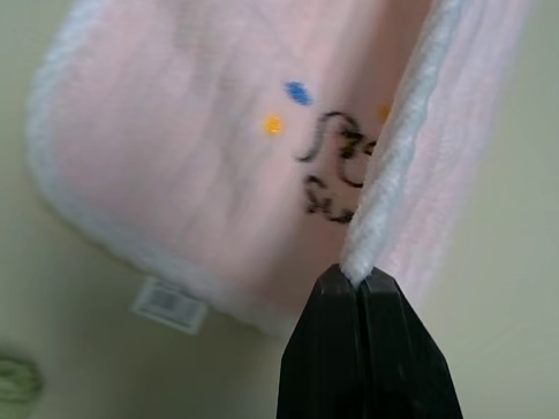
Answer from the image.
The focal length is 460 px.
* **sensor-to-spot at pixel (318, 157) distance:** 177 millimetres.
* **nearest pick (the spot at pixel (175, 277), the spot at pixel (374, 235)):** The spot at pixel (374, 235).
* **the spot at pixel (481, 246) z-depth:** 176 millimetres.
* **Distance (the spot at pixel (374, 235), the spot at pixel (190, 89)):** 100 millimetres.
